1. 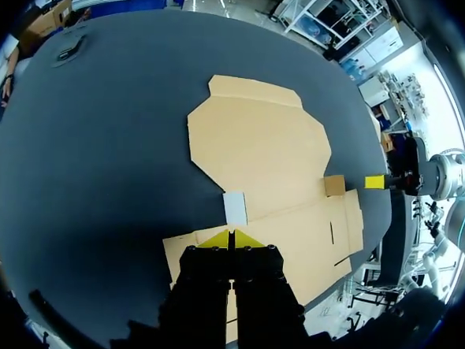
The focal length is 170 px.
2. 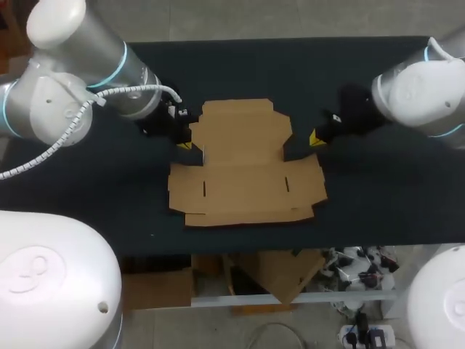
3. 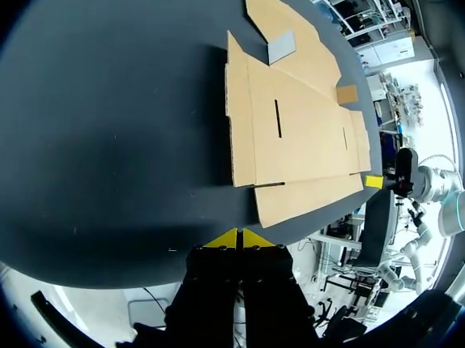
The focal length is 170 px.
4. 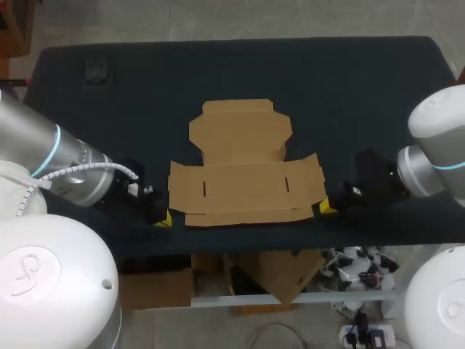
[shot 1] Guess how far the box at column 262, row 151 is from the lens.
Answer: 0.227 meters
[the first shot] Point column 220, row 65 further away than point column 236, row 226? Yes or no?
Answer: yes
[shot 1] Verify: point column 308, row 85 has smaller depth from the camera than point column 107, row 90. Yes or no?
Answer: no
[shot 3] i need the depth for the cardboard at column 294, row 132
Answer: 0.184 meters
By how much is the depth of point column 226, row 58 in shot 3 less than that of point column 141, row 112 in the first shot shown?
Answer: 0.036 meters
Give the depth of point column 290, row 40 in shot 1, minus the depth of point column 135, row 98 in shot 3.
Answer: 0.274 meters
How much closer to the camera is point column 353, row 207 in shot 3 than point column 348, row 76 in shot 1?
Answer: 0.217 meters
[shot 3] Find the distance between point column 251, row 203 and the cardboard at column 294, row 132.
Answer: 0.098 meters
